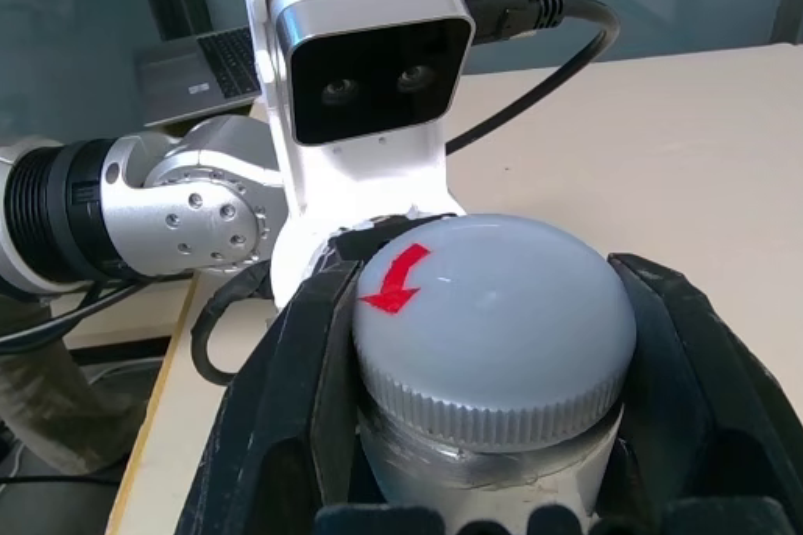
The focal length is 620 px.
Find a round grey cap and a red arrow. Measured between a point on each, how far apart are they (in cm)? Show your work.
Round grey cap: at (496, 328), depth ≈ 10.9 cm
Red arrow: at (392, 297), depth ≈ 11.4 cm
Gap across the image ≈ 1.9 cm
Depth gap = 11.4 − 10.9 = 0.5 cm
Total distance = √(gap across the image² + depth gap²) = √(1.9² + 0.5²) = 2.0 cm
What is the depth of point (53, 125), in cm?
109.6
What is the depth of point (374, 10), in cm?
14.5
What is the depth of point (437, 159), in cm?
19.7
